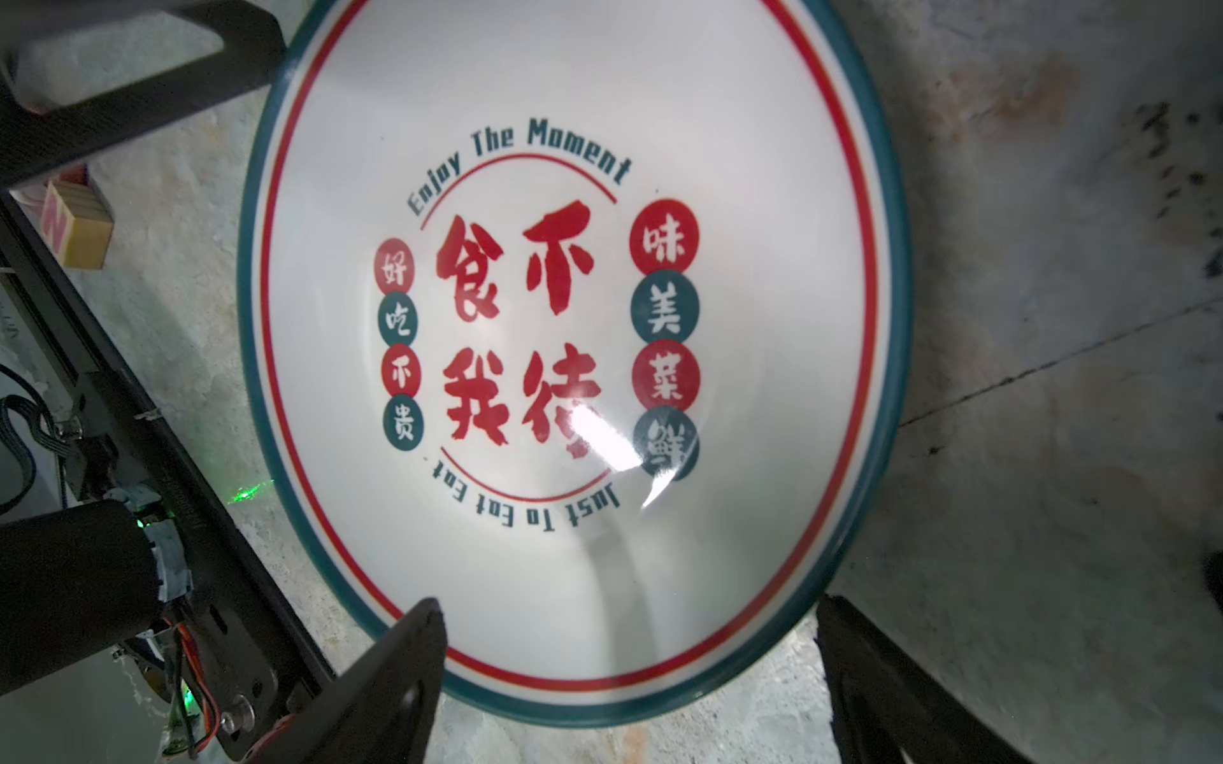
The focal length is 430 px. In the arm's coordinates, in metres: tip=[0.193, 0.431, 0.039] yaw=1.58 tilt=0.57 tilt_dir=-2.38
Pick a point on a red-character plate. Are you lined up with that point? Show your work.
Red-character plate: at (575, 268)
Spot straight below the gripper: (657, 572)
Gap right in the image ≈ -0.023 m
Gap up in the image ≈ 0.076 m
Image right, in the arm's axes = (cos(yaw), sin(yaw)) = (cos(1.58), sin(1.58)) = (-0.009, 1.000)
Image up, in the arm's axes = (-sin(yaw), cos(yaw)) = (-1.000, -0.009)
Move = gap right × image right + gap up × image up = -0.023 × (-0.009, 1.000) + 0.076 × (-1.000, -0.009) = (-0.076, -0.024) m
Target = tip + move = (0.193, 0.431) + (-0.076, -0.024) = (0.117, 0.407) m
Length of the move = √((-0.076)² + (-0.024)²) = 0.080 m
Lined up (within 0.02 m)? 0.080 ≥ 0.02, so no
